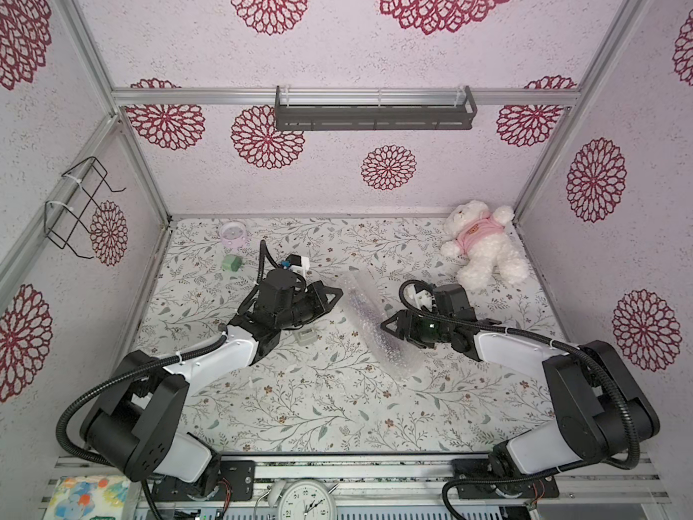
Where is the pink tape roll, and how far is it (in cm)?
(235, 237), 115.1 cm
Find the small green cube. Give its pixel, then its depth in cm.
(229, 263), 109.4 cm
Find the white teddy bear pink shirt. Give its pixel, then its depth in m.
(478, 235), 1.070 m
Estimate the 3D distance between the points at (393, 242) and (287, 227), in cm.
34.4
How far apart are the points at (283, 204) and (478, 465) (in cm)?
89.8
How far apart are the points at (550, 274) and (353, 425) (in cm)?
76.2
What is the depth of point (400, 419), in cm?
83.5
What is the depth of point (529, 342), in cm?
56.8
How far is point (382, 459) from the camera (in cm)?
78.6
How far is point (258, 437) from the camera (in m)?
0.812
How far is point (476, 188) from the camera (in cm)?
120.9
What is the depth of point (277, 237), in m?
1.183
